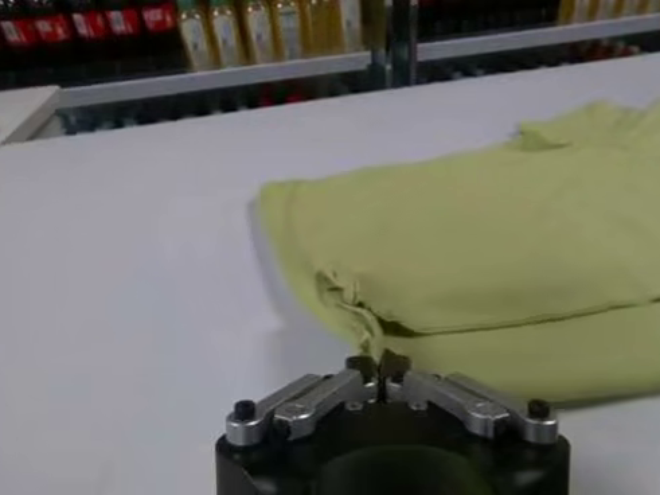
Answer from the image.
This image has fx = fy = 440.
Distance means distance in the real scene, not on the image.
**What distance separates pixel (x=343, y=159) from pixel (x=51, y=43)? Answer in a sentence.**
The distance separating pixel (x=343, y=159) and pixel (x=51, y=43) is roughly 84.5 cm.

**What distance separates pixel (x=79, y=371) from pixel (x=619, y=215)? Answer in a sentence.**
The distance separating pixel (x=79, y=371) and pixel (x=619, y=215) is roughly 41.0 cm.

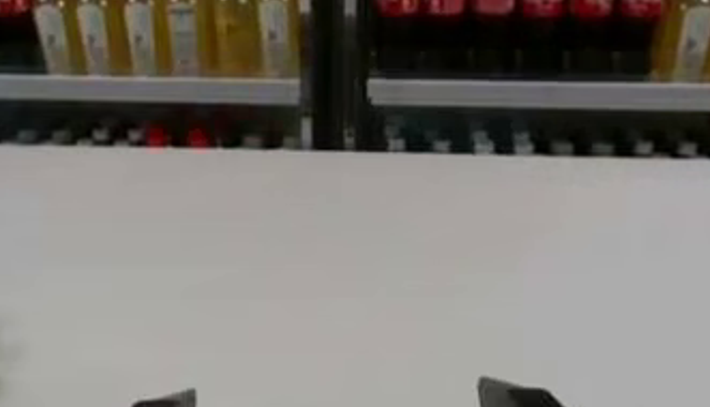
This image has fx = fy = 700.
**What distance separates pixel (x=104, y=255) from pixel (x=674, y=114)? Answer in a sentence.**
The distance separating pixel (x=104, y=255) and pixel (x=674, y=114) is roughly 112.9 cm.

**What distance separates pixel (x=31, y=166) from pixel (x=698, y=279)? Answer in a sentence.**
The distance separating pixel (x=31, y=166) and pixel (x=698, y=279) is roughly 52.6 cm.

